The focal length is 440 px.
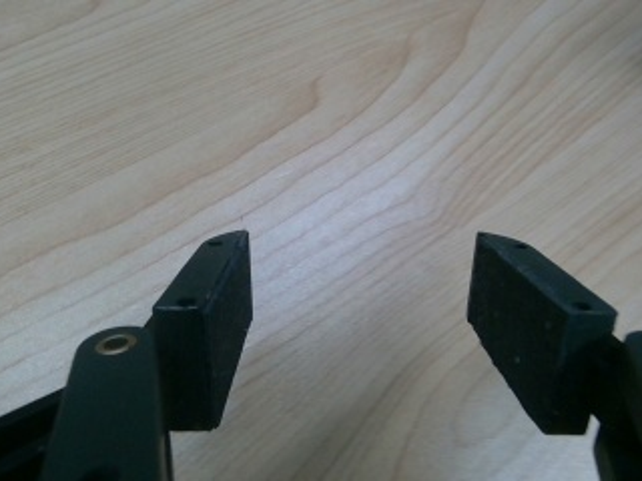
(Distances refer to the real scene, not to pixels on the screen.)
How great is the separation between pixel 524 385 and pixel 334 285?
6.2 cm

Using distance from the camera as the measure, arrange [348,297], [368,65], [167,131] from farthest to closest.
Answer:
[368,65] → [167,131] → [348,297]

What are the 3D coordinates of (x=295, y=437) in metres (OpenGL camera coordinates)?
(-0.006, -0.050, -0.109)

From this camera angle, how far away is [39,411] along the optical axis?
62mm

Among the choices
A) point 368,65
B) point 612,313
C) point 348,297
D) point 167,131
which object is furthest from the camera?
point 368,65

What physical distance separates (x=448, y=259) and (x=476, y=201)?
2.7cm

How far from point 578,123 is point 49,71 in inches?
8.32

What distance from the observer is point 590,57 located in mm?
201

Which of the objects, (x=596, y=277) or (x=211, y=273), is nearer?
(x=211, y=273)

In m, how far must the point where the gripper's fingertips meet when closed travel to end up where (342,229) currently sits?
0.030

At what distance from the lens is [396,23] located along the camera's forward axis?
20.1 cm

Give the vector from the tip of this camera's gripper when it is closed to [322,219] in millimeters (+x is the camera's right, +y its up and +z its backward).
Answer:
(-9, 14, -29)

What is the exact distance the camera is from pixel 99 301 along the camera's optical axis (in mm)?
123

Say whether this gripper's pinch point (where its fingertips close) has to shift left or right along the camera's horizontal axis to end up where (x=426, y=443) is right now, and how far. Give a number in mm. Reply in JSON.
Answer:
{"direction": "right", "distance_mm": 18}

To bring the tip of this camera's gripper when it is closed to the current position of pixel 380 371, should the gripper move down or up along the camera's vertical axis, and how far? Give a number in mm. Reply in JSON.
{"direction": "down", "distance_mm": 28}

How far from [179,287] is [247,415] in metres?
0.051

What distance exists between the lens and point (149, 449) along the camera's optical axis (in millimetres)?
48

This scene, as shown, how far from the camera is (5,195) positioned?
0.138m

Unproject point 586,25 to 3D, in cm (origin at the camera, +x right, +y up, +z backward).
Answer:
(13.1, 10.6, -21.4)

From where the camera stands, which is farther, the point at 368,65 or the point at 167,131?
the point at 368,65

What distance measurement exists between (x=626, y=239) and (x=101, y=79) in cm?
20.1

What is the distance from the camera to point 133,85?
16.7cm

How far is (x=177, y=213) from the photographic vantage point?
139mm

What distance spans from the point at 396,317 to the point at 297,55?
4.71 inches

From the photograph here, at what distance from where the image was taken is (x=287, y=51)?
7.24 inches

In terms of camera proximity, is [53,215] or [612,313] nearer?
[612,313]

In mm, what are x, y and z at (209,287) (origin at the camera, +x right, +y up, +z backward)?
(-19, -8, -76)
